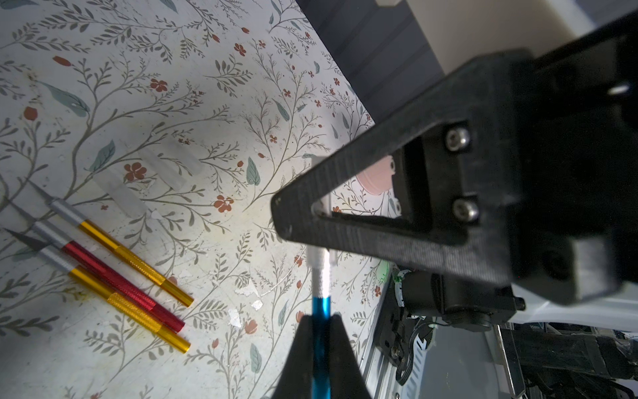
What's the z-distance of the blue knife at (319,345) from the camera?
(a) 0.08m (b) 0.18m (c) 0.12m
(a)
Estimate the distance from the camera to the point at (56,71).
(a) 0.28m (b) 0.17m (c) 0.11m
(b)
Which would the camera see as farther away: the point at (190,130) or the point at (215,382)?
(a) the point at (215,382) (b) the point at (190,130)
(b)
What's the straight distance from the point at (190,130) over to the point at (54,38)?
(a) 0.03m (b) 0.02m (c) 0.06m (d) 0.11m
(d)
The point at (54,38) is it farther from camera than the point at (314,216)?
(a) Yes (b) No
(a)
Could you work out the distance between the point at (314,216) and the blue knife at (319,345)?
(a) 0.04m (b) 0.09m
(a)
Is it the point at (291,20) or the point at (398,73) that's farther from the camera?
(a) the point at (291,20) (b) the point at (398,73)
(b)
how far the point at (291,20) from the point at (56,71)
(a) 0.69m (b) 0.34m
(b)
